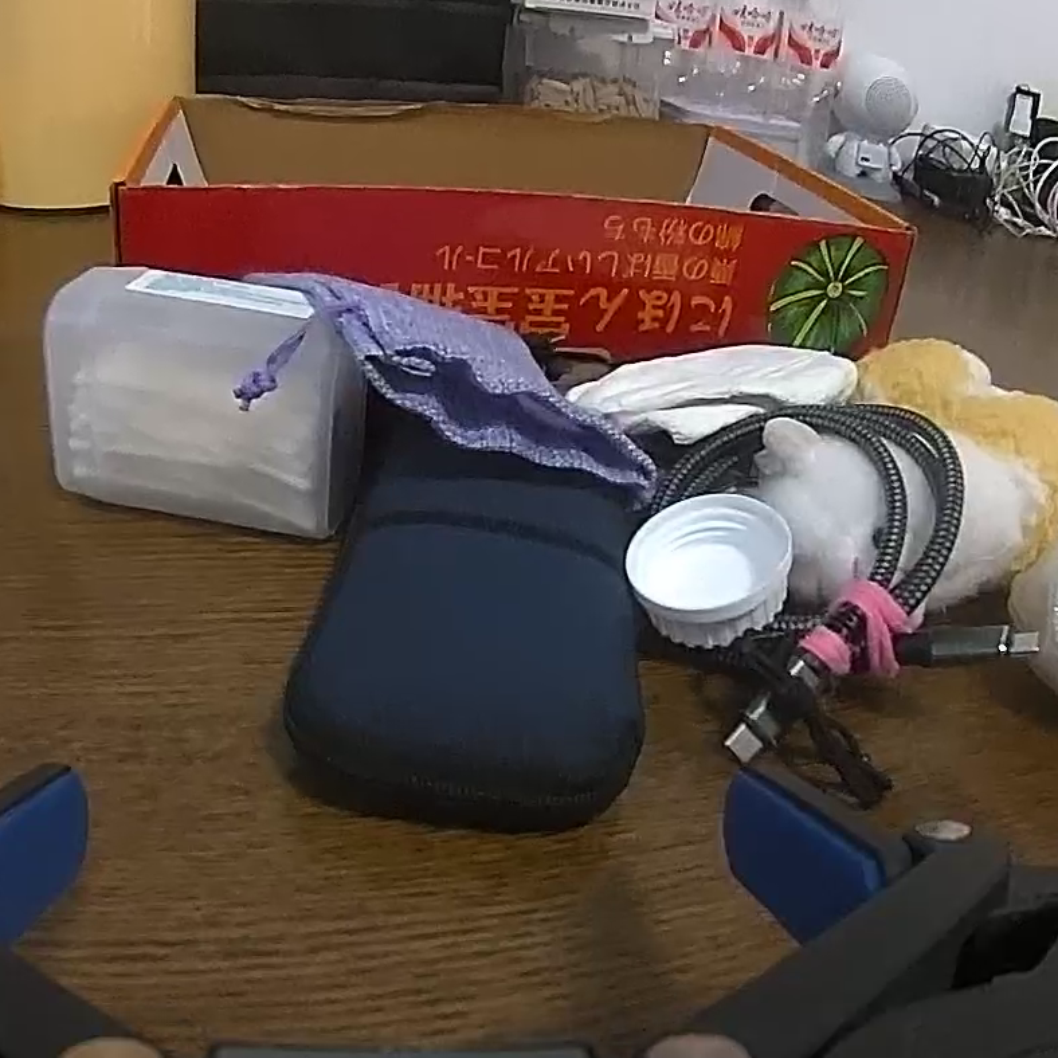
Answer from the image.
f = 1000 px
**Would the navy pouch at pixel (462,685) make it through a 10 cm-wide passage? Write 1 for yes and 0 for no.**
1

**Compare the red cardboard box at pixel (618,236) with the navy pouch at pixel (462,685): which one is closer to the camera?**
That would be the navy pouch.

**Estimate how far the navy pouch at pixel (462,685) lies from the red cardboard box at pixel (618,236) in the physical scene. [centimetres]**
Approximately 23.1 cm.

